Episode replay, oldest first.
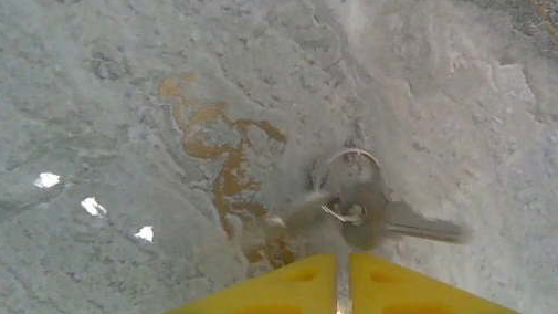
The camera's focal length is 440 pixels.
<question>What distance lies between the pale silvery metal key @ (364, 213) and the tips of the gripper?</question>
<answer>0.6 inches</answer>
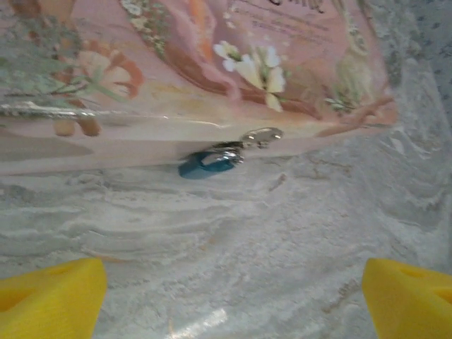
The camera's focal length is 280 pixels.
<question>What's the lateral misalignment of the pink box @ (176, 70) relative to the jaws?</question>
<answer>0.8 inches to the left</answer>
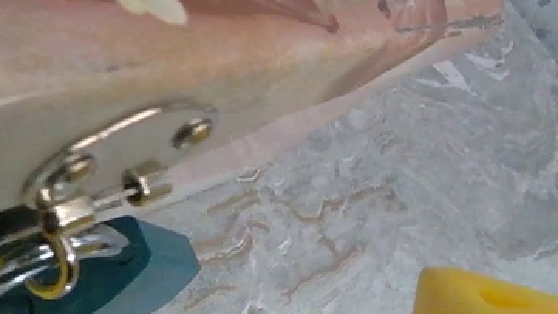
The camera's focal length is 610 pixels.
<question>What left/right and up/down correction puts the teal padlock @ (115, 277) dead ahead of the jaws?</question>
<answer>0.5 inches to the left, then 0.5 inches up</answer>
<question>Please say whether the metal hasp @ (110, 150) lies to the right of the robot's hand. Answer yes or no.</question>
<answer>no</answer>
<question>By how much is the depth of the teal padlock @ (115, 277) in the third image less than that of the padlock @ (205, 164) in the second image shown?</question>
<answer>2.5 inches</answer>
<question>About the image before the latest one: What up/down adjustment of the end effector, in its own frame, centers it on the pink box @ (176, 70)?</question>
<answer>2.4 inches up</answer>
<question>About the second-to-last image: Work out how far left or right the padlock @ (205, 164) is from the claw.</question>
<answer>0.6 inches to the left</answer>
